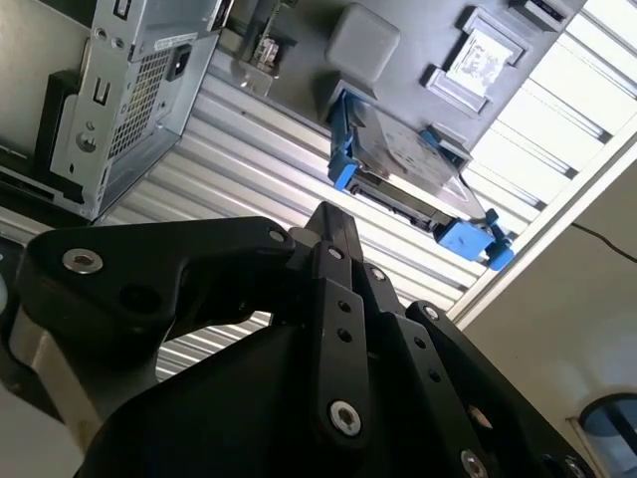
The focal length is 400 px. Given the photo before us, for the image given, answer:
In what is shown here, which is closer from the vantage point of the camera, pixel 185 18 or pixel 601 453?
pixel 185 18

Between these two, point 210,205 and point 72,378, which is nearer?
point 72,378

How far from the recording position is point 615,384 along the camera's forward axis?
6.088ft

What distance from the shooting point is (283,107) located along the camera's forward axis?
0.340 meters

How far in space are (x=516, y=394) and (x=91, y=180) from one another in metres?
0.200

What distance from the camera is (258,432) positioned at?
6.2 centimetres

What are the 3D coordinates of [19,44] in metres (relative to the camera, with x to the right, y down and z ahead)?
(-0.133, -0.087, 0.174)

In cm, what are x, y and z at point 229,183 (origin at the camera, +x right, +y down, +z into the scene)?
(-8.5, -5.3, 37.9)

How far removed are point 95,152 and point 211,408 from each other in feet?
0.545

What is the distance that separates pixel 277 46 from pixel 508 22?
180 mm

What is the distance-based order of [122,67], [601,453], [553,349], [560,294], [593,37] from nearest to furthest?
[122,67]
[593,37]
[560,294]
[553,349]
[601,453]

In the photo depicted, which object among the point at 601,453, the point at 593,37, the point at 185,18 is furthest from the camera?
the point at 601,453

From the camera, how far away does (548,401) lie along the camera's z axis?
1.926 m

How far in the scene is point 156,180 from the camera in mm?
377

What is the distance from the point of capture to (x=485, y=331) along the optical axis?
1.634m

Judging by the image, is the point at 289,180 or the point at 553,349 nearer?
the point at 289,180

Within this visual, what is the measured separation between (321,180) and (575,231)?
131.8 centimetres

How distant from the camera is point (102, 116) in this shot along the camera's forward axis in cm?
17.6

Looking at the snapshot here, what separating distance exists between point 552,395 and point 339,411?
7.486ft

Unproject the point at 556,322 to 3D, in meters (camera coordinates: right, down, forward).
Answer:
(0.995, 0.348, 1.624)

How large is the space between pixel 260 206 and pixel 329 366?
1.087ft

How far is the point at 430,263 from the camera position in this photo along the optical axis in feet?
1.408

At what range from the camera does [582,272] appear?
57.67 inches
